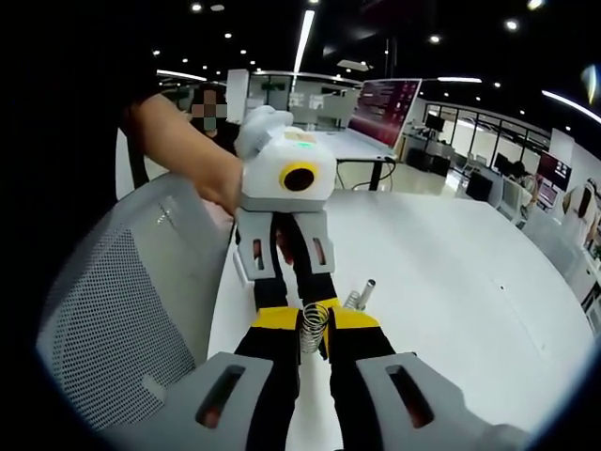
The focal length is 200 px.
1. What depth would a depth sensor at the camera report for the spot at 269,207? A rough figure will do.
Close to 16 cm.
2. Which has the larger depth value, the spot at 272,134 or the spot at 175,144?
I'd go with the spot at 175,144.
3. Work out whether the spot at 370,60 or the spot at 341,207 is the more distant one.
The spot at 370,60, by depth.
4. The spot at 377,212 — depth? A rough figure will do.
It's roughly 53 cm from the lens.
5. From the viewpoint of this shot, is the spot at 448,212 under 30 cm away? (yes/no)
No.
